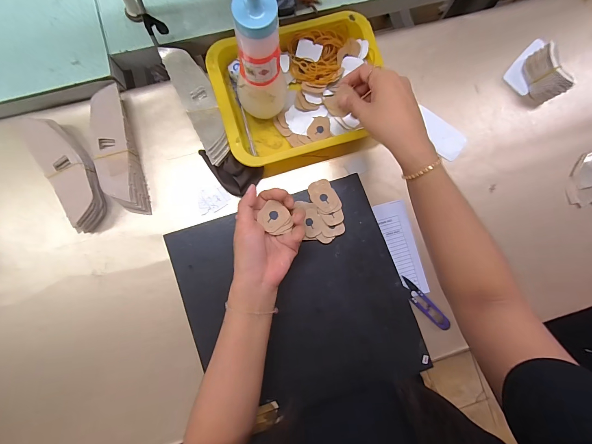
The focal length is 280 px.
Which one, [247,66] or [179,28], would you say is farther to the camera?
[179,28]

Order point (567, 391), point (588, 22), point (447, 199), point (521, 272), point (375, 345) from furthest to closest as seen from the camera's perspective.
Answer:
point (588, 22), point (521, 272), point (375, 345), point (447, 199), point (567, 391)

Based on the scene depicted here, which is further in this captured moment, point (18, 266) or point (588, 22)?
point (588, 22)

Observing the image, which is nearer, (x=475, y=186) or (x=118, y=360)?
(x=118, y=360)

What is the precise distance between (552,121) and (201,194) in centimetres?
58.6

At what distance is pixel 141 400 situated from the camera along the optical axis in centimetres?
40.7

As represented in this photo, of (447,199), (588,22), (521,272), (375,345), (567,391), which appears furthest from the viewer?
(588,22)

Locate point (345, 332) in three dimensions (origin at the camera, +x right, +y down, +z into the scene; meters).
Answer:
(0.071, 0.157, 0.403)

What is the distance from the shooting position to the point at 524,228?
45.8 cm

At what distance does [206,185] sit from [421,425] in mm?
383

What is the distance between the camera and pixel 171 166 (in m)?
0.436

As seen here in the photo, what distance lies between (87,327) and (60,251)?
115mm

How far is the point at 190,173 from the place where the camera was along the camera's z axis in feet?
1.429

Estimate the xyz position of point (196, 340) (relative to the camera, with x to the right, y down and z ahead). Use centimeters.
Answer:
(-13.7, 16.3, 39.2)

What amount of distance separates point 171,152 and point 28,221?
0.220 meters

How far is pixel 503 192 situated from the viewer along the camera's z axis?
46.2 centimetres

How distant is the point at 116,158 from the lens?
0.398 meters

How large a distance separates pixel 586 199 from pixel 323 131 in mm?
447

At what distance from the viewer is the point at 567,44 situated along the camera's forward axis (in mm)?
492

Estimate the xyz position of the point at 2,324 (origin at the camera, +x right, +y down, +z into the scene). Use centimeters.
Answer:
(-41.3, 14.5, 40.0)

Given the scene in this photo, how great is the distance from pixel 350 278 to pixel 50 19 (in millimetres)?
582

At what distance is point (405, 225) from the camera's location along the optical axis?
44.5cm

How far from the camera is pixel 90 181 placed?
0.399 m
